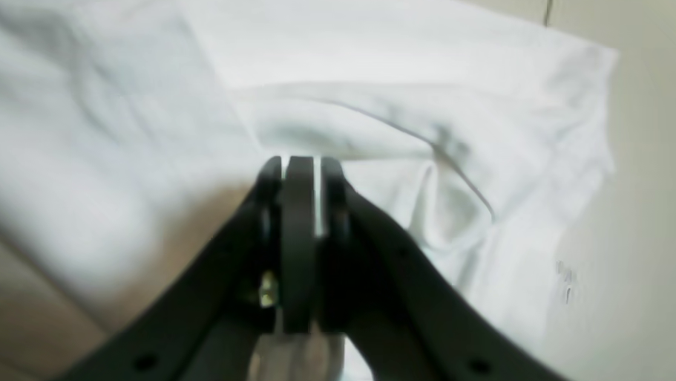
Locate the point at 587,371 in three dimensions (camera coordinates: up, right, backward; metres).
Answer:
(-0.083, 0.113, -0.186)

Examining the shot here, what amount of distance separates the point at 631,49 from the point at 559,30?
4.0cm

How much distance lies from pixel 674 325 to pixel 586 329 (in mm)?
48

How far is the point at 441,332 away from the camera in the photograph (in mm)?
63

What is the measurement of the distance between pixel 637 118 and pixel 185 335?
0.243 meters

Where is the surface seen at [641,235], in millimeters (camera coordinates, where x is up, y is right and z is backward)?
(-23, 148, -206)

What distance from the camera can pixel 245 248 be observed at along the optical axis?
3.24 inches

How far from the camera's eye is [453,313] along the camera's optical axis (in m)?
0.067

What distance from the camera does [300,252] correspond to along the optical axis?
3.54 inches

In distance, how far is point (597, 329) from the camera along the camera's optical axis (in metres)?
0.192

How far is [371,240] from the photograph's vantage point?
87 mm

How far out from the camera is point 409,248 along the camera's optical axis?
0.085 meters

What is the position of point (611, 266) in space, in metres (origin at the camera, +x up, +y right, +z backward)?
(-0.037, 0.130, -0.200)

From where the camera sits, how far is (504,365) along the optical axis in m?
0.057

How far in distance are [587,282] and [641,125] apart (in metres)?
0.086

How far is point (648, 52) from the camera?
227mm
